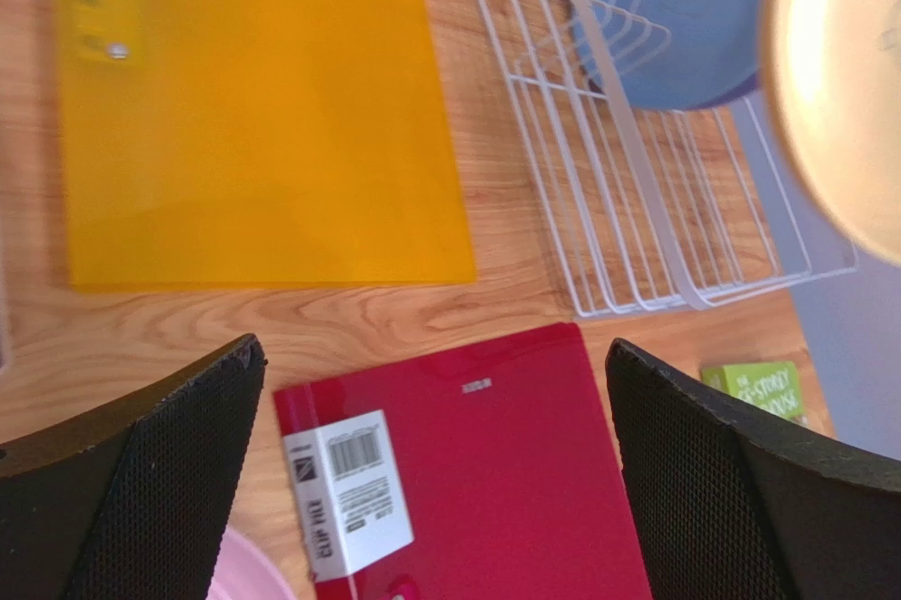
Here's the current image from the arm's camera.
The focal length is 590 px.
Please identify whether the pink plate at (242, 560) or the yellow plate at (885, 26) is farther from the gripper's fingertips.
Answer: the yellow plate
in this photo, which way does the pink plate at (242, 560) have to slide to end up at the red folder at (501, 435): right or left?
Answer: right
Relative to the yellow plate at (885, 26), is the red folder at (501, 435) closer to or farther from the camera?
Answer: farther
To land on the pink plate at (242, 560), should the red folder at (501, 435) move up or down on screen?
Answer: down
